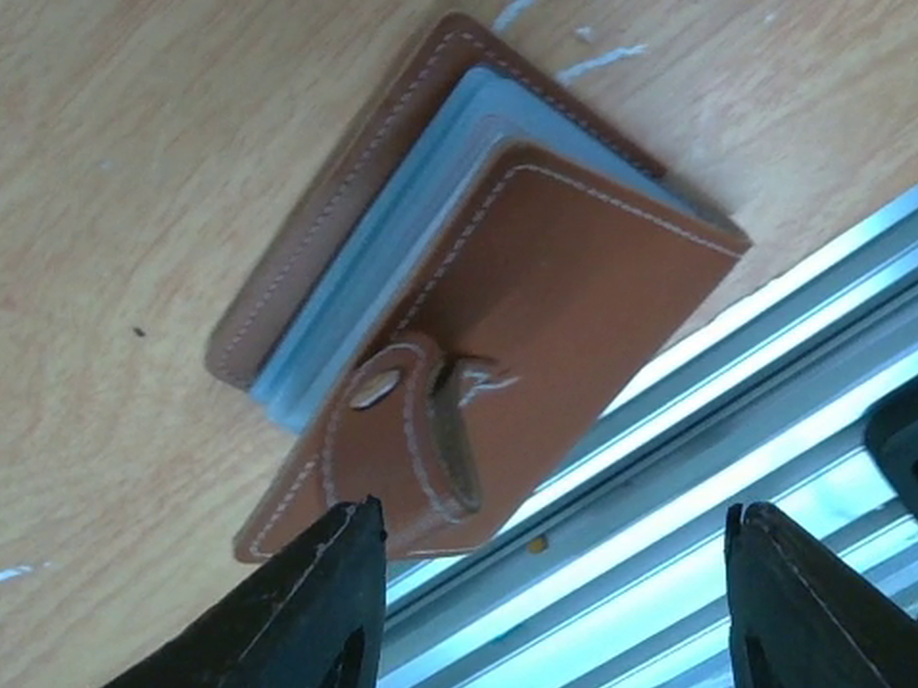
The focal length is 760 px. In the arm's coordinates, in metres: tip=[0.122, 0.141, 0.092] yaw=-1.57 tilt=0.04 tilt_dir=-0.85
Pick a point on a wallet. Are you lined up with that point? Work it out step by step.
Wallet: pixel (486, 260)
Where the gripper would land: (548, 324)
Error right in the picture ≈ -0.011 m
Error up in the picture ≈ 0.018 m
Picture right, in the arm's axes = (cos(yaw), sin(yaw)) = (cos(-1.57), sin(-1.57)) = (0.001, -1.000)
Picture up, in the arm's axes = (-sin(yaw), cos(yaw)) = (1.000, 0.001)
Move = error right × picture right + error up × picture up = -0.011 × (0.001, -1.000) + 0.018 × (1.000, 0.001) = (0.018, 0.011) m
Goal = tip + move = (0.122, 0.141) + (0.018, 0.011) = (0.140, 0.152) m
Distance to move = √(0.018² + 0.011²) = 0.021 m
Lined up (within 0.02 m)? 0.021 ≥ 0.02, so no
